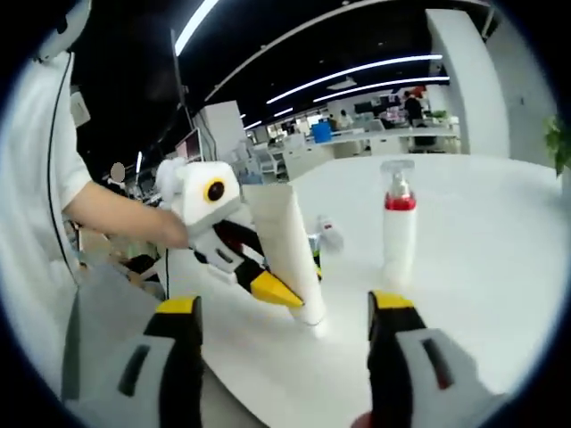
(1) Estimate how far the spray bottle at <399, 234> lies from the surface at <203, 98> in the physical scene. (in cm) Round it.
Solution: 518 centimeters
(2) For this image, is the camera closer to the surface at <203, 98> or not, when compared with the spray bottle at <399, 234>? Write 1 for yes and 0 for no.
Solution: 0
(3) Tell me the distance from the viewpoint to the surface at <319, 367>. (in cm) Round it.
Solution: 15 centimeters
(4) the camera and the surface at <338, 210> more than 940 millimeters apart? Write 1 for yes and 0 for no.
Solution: 0
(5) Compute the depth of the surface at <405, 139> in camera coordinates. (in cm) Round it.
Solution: 216 centimeters
